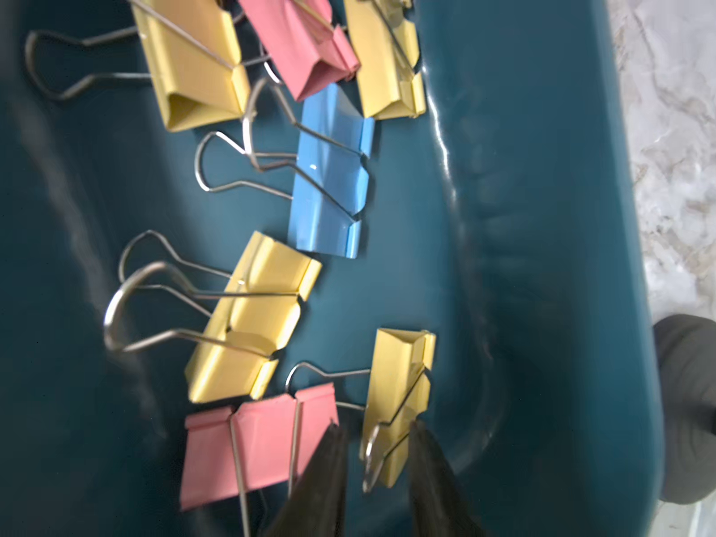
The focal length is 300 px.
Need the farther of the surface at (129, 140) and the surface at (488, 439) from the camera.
The surface at (488, 439)

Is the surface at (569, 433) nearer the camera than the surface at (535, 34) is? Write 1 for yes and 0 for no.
0

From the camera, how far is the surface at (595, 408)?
0.101 m

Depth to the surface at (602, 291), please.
0.090 m

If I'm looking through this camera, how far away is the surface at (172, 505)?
0.108 m

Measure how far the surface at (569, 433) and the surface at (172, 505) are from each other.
0.145 m

